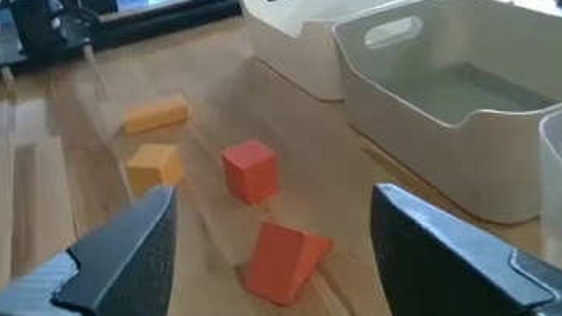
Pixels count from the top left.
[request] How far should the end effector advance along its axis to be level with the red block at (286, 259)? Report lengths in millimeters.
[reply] Along the tool axis, the red block at (286, 259) sits beyond the tool tip by 145 mm.
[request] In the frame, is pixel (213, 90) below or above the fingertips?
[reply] Pixel (213, 90) appears above the fingertips in the frame.
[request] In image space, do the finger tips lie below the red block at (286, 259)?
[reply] No.
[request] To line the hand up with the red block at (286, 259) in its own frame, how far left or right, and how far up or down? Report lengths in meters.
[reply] The alignment correction needed for the red block at (286, 259) in the end effector's frame is 0.020 m right and 0.119 m down.
